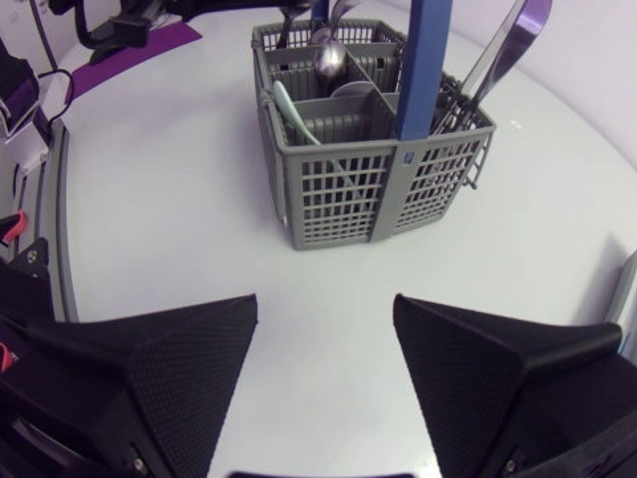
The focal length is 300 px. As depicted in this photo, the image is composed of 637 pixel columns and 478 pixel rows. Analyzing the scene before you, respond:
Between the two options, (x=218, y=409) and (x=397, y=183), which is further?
(x=397, y=183)

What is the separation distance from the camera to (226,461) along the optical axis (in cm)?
16.6

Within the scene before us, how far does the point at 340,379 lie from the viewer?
0.202 m

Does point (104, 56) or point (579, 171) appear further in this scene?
point (104, 56)

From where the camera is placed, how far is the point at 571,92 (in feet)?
1.404

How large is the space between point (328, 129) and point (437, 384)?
21.3 centimetres

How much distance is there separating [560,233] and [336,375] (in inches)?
11.55

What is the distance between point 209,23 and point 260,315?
75.4 cm

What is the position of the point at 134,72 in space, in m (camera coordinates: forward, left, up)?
(0.462, 0.380, 0.333)

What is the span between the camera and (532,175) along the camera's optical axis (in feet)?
1.029

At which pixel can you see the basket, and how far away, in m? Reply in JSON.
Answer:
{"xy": [354, 186], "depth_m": 0.195}

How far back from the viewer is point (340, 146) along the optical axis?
16.7 centimetres

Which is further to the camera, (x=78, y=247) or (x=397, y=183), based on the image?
(x=78, y=247)

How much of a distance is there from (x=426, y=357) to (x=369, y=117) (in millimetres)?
207

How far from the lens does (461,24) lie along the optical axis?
56.2 centimetres

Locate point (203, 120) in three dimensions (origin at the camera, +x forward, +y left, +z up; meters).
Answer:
(0.356, 0.153, 0.155)

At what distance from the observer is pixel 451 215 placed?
0.278 metres

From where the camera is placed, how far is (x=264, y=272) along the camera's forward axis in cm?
24.6
